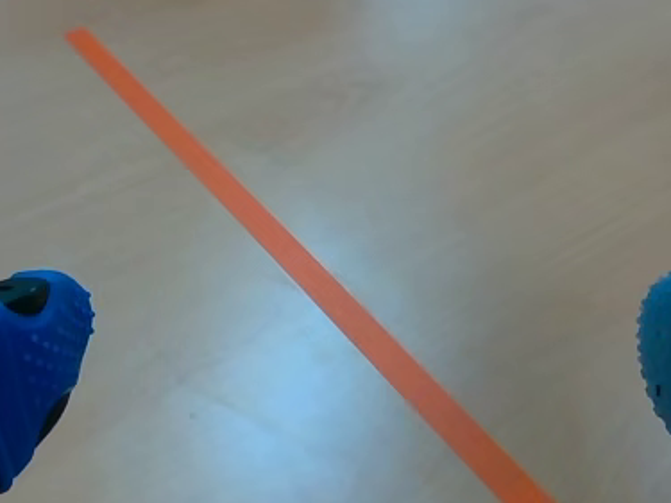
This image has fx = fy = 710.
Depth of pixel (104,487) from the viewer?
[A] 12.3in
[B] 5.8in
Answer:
A
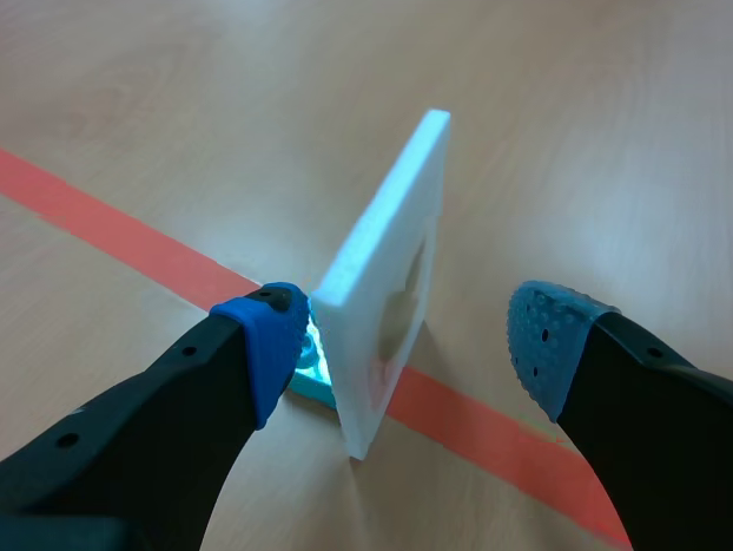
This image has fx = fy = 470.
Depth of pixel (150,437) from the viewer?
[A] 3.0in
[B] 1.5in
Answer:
A
